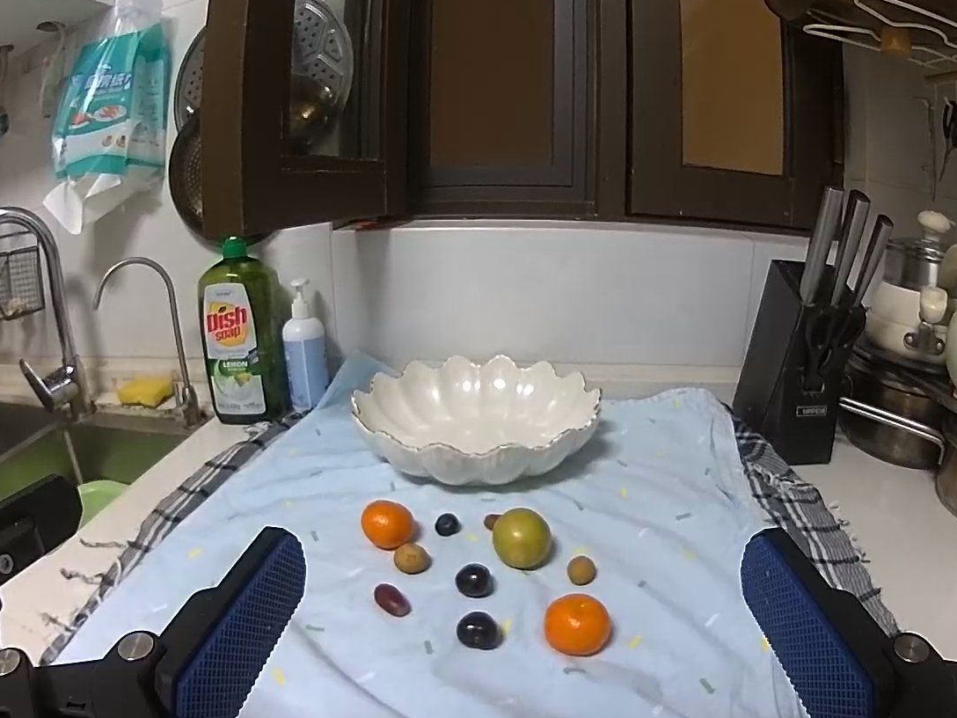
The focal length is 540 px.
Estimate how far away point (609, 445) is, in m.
0.642
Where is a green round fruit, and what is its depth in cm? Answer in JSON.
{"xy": [521, 537], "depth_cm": 41.7}
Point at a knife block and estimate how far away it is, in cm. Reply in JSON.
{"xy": [795, 360], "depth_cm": 56.3}
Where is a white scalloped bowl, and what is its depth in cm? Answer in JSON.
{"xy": [474, 421], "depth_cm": 69.5}
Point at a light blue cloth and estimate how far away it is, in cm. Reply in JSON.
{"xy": [516, 715], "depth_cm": 27.9}
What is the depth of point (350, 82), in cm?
61.9
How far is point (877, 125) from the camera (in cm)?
62.7
